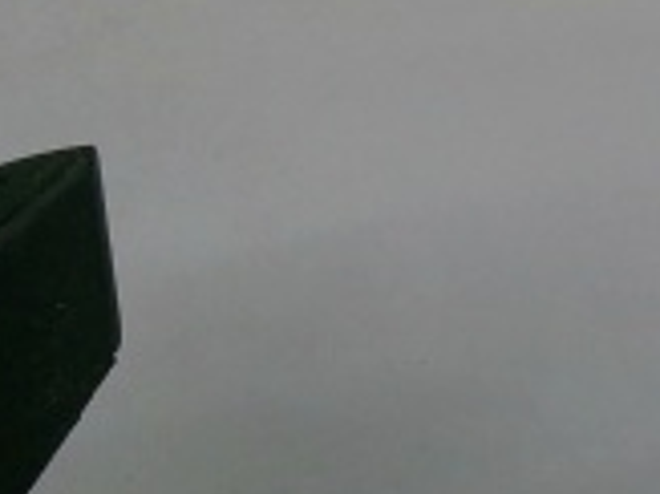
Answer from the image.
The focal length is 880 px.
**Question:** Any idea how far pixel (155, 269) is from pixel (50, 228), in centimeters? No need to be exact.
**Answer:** Best guess: 9 cm.

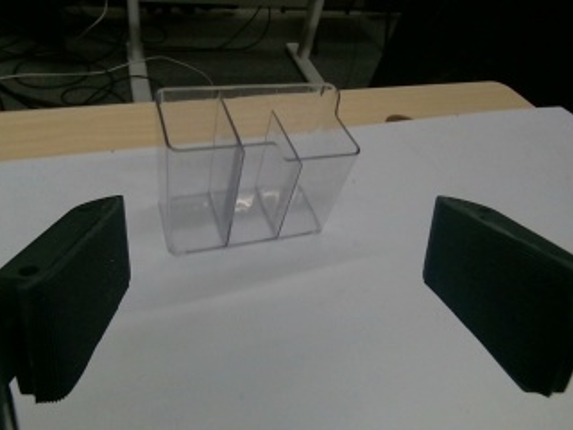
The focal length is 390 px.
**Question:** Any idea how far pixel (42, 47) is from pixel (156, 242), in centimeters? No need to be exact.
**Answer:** Best guess: 158 cm.

